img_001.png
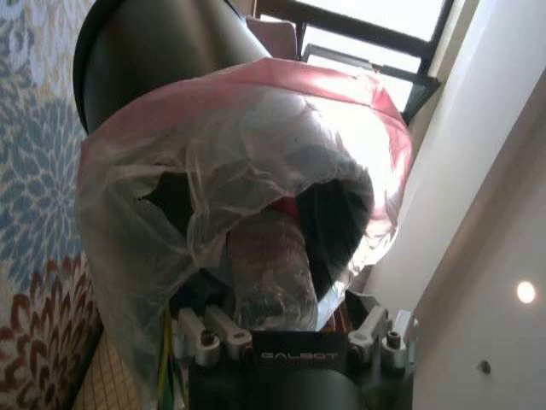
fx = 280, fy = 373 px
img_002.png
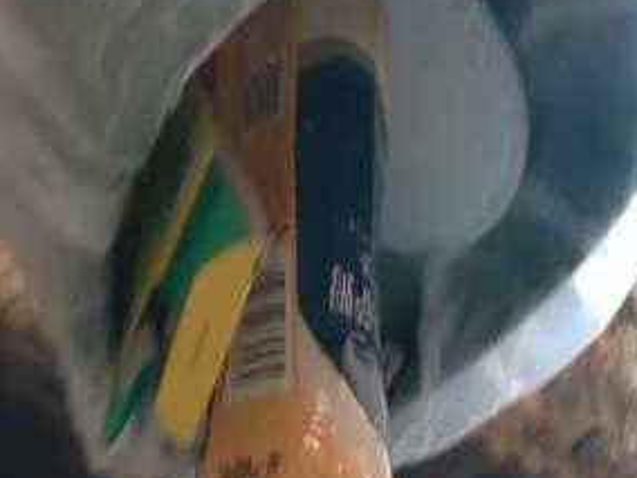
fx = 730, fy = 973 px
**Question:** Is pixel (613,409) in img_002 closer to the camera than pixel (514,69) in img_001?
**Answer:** yes

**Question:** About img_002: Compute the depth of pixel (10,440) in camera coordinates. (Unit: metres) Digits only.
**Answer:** 0.62

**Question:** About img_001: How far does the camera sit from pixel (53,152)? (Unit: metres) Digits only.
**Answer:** 0.64

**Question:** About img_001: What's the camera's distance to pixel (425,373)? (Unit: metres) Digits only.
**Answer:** 2.62

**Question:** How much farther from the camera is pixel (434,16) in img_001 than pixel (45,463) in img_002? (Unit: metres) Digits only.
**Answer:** 2.01

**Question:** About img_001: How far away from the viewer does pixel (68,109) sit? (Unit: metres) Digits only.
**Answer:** 0.67

